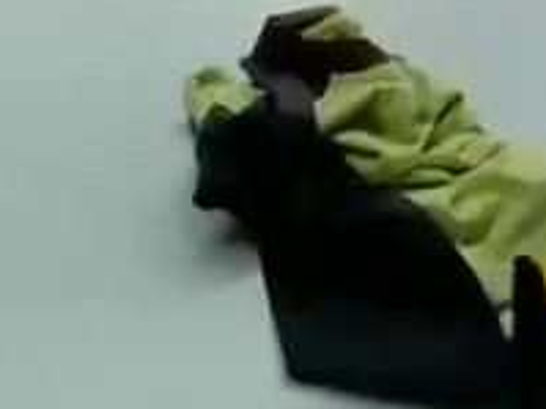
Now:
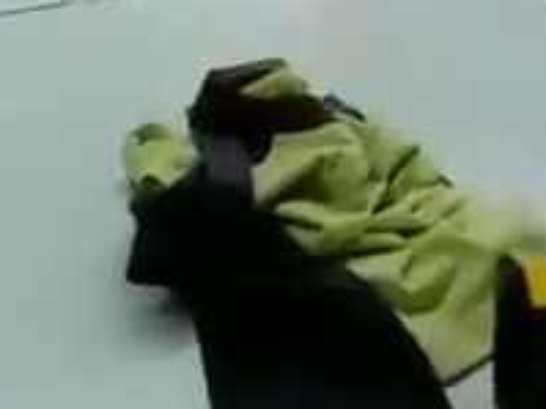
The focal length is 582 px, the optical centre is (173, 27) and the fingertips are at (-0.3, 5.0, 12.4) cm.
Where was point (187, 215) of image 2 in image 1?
[253, 143]
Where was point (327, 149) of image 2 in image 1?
[383, 84]
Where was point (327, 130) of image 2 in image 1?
[381, 69]
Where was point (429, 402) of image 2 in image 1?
[483, 324]
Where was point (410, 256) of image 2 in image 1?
[457, 191]
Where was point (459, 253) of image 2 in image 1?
[503, 191]
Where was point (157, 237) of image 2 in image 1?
[224, 164]
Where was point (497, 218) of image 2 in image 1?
[539, 160]
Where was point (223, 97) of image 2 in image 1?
[284, 38]
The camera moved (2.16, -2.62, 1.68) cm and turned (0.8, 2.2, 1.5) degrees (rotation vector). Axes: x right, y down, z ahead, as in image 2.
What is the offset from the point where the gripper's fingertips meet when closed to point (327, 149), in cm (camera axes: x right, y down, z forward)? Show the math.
In image 1: (383, 84)
Lens distortion: small
Corrected for the turn = (383, 84) rotated by (-0.8, -2.2, -1.5) degrees = (360, 86)
Disparity in y = 86 − 149 = -63 px
Pixels from centre = 86 − 27 = 59 px
Depth = (focal length × move down − pixels from centre × move ahead) ÷ disparity = (582 × (-2.62) − 59 × 1.68) ÷ (-63) = (-1524.84 − 99.12) ÷ (-63) = -1623.96 ÷ (-63) = 25.8 cm
Right of the camera ≈ 7.1 cm
Down from the camera ≈ 5.6 cm
Offset = (right, down, depth) − fingertips = (7.1, 5.6, 25.8) − (-0.3, 5.0, 12.4) = (7.4, 0.6, 13.4) cm
Between the fingers? no
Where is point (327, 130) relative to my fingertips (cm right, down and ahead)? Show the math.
In image 1: (381, 69)
Lens distortion: small
Corrected for the turn = (381, 69) rotated by (-0.8, -2.2, -1.5) degrees = (357, 71)
Disparity in y = 71 − 130 = -59 px
Pixels from centre = 71 − 27 = 44 px
Depth = (focal length × move down − pixels from centre × move ahead) ÷ disparity = (582 × (-2.62) − 44 × 1.68) ÷ (-59) = (-1524.84 − 73.92) ÷ (-59) = -1598.76 ÷ (-59) = 27.1 cm
Right of the camera ≈ 7.5 cm
Down from the camera ≈ 4.9 cm
Offset = (right, down, depth) − fingertips = (7.5, 4.9, 27.1) − (-0.3, 5.0, 12.4) = (7.8, -0.1, 14.7) cm
Between the fingers? no
